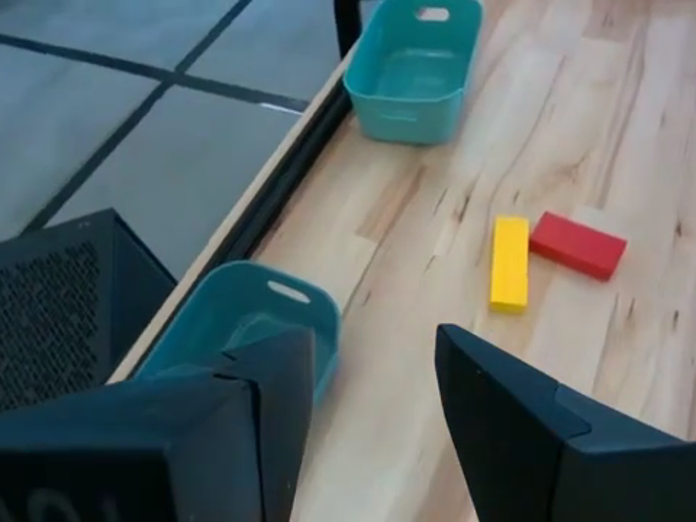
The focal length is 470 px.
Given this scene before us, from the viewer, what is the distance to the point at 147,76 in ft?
6.746

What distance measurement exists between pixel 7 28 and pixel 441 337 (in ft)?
10.839

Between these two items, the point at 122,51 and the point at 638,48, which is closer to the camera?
the point at 638,48

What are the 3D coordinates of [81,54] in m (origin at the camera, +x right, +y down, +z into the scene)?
(-1.302, -1.011, 2.236)

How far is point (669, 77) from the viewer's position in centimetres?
44.2

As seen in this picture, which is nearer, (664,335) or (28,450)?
(28,450)

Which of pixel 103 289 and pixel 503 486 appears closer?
pixel 503 486

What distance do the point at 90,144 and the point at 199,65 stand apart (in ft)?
1.893

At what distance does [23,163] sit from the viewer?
6.078 feet

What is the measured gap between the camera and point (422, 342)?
1.102 ft

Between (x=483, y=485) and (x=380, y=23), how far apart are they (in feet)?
1.584

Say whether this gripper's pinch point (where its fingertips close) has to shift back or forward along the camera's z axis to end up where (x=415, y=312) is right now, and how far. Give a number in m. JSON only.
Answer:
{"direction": "forward", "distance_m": 0.240}

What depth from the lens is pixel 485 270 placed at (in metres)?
0.361

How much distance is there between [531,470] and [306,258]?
330 mm

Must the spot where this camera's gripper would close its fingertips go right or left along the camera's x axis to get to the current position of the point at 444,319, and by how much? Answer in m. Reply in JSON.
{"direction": "right", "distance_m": 0.064}

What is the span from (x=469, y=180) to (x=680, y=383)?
0.211 metres

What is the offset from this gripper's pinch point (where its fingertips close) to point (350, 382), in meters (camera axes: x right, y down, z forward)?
(-0.005, 0.064, 0.218)

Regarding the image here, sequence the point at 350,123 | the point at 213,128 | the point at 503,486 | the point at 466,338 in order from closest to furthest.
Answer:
the point at 503,486, the point at 466,338, the point at 350,123, the point at 213,128

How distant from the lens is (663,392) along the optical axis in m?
0.298

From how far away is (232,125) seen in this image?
5.871 ft

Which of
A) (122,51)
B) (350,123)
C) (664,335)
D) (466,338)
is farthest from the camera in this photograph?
(122,51)

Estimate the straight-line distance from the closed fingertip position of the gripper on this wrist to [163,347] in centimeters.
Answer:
22.8

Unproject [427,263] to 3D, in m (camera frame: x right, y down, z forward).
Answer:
(0.061, 0.002, 0.371)

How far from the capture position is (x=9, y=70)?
7.411 ft

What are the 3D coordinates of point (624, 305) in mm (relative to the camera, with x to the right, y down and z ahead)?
(191, 31, 332)

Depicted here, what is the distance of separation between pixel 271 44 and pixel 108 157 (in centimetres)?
85.2

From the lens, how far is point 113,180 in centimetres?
171.8
